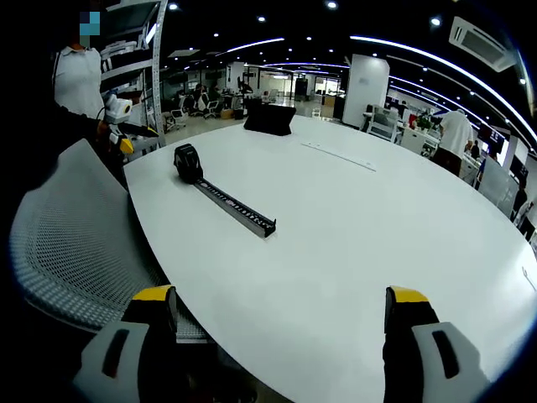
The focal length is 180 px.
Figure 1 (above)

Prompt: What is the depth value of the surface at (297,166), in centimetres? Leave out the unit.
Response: 48.5

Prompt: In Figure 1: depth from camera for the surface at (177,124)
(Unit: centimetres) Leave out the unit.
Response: 346.6

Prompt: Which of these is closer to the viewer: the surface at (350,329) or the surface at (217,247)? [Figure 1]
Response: surface at (350,329)

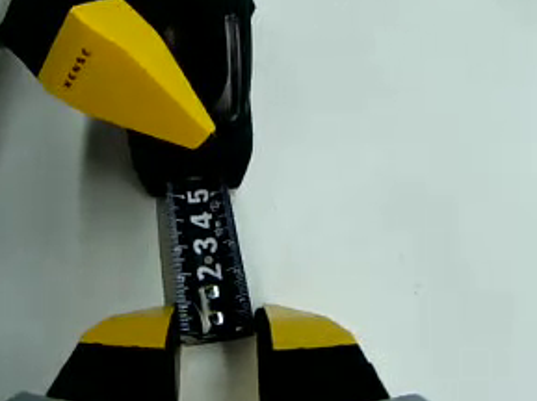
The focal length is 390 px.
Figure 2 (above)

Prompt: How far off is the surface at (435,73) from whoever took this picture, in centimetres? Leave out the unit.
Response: 20.8

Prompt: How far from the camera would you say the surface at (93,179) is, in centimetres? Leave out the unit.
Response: 15.2

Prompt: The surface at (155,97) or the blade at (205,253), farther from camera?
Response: blade at (205,253)

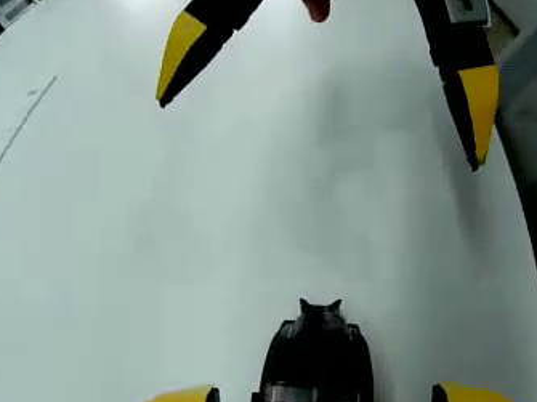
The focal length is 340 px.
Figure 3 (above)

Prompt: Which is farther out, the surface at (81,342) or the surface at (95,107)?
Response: surface at (95,107)

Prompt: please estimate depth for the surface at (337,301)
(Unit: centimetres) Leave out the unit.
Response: 20.0

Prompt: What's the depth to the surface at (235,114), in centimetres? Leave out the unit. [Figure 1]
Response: 407.3

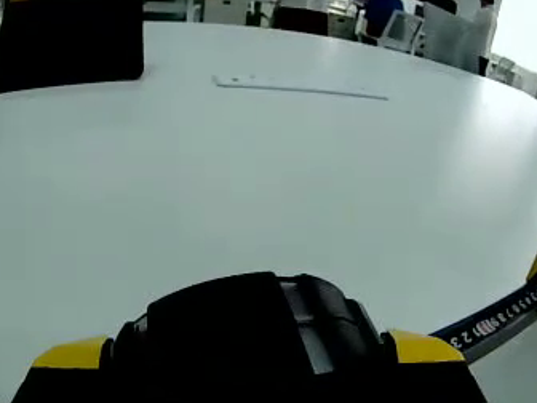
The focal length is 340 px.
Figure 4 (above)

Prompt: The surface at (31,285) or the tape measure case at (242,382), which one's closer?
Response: tape measure case at (242,382)

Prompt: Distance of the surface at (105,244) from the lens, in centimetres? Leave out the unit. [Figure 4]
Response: 18.7

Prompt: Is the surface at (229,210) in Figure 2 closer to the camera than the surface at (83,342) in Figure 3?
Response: Yes.

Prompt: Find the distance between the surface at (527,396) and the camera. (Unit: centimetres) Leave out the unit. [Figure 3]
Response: 14.4

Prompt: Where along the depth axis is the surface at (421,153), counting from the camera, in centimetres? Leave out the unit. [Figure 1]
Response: 238.8

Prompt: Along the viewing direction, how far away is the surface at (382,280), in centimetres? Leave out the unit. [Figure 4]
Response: 20.0

